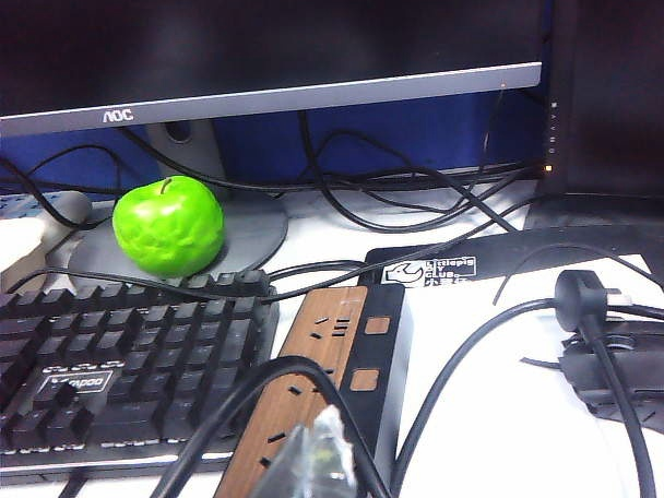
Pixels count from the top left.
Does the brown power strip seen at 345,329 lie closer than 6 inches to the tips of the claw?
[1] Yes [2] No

[2]

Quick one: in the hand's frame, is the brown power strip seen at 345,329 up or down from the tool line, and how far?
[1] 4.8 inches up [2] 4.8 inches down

[2]

